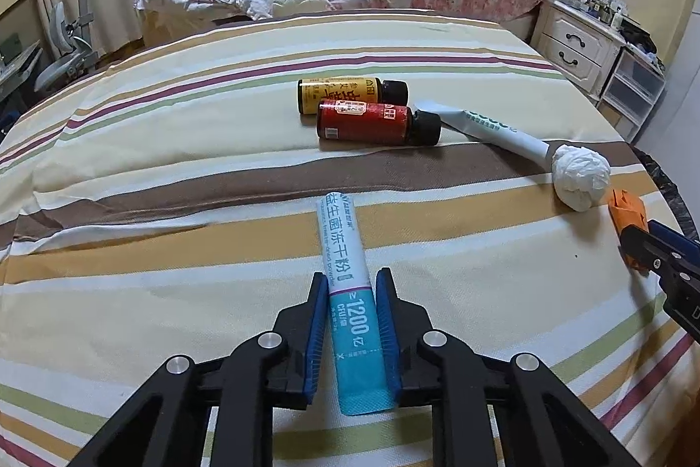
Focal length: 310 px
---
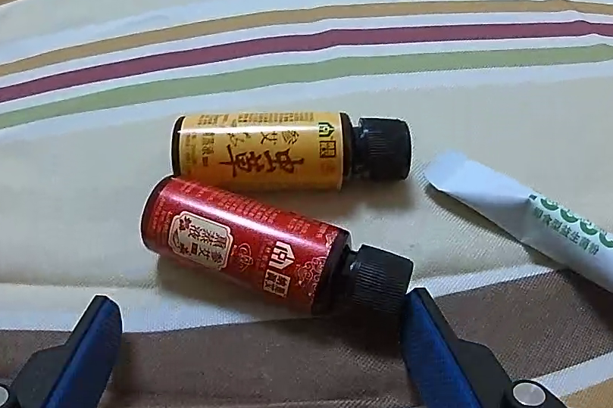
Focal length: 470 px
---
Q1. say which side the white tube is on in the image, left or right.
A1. right

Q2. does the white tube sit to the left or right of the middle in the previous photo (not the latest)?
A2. right

